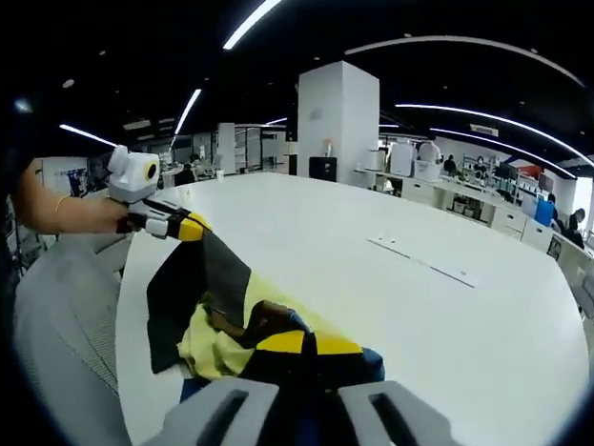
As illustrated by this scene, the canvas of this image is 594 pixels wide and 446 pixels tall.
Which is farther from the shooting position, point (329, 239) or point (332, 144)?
point (332, 144)

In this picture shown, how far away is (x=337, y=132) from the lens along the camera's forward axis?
104.63 inches

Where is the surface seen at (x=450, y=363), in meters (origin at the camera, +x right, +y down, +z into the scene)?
(0.188, 0.169, 0.146)

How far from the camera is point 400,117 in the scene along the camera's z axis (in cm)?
511.9

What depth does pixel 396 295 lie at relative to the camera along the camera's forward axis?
284 mm

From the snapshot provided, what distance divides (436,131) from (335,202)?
7.04 metres

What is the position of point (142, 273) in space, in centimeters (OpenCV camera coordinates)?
(-33.9, 10.3, 33.4)

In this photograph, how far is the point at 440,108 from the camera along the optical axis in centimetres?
327.8

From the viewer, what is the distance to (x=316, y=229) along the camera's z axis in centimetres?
54.9

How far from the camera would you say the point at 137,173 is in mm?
201

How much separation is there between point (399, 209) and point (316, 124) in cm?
264.0

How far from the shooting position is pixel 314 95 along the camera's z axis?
2.81 metres

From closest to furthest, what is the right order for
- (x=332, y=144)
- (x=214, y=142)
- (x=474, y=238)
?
(x=474, y=238) → (x=332, y=144) → (x=214, y=142)

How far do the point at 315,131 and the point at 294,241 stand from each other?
9.611 ft

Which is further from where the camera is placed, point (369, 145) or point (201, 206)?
point (369, 145)

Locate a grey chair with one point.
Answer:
(61, 315)

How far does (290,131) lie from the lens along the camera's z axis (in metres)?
3.48

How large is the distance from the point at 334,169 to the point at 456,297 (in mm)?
2660
